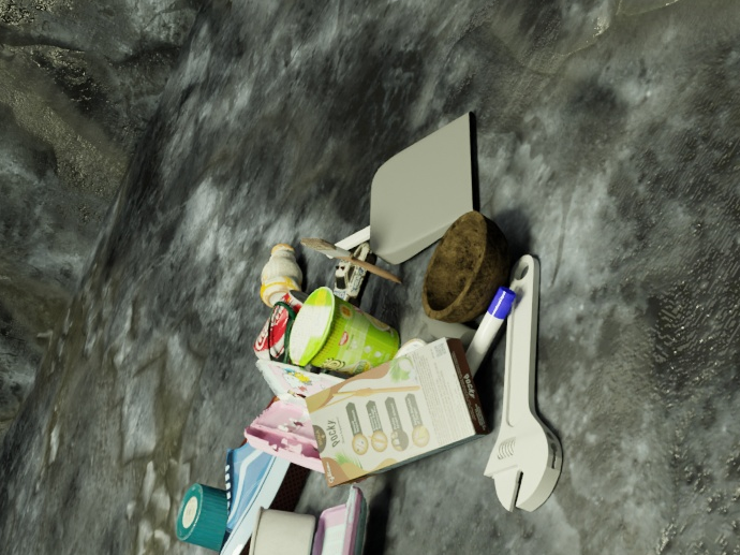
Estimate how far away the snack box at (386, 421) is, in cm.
102.0
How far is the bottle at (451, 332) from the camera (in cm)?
107.6
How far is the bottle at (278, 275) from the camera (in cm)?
150.6
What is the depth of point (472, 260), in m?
1.01
